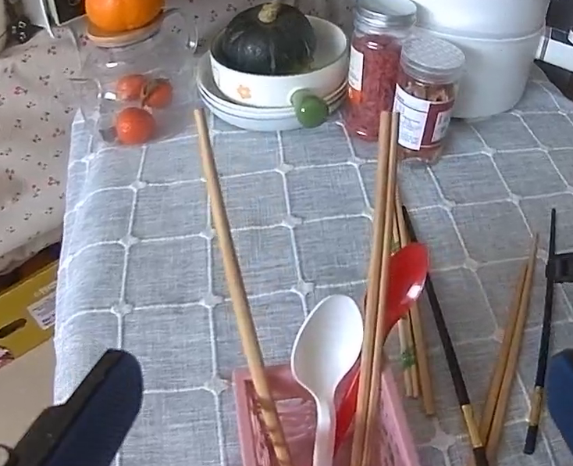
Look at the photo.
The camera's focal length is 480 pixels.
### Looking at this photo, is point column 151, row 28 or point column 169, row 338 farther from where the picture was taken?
Point column 151, row 28 is more distant.

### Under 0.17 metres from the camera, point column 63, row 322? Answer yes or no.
no

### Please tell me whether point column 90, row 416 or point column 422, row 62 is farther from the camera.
Point column 422, row 62 is further away.

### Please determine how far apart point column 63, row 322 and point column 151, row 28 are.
Somewhere around 0.283 metres.

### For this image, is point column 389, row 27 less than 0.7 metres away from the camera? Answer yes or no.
yes

